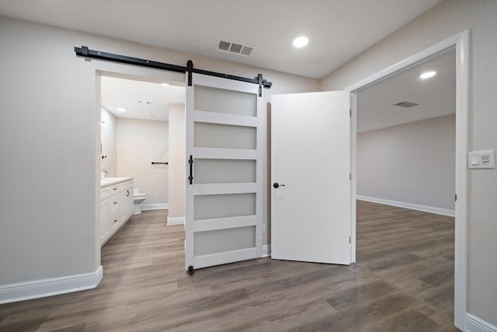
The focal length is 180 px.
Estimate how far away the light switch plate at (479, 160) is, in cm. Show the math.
Edge pixels: (467, 159), (495, 159)
Real size ~ 19.2 cm
Size in pixels = 495 - 467 = 28 px
Distance from the camera = focal length * real size / size in pixels = 180 * 19.2 / 28 = 123.4 cm
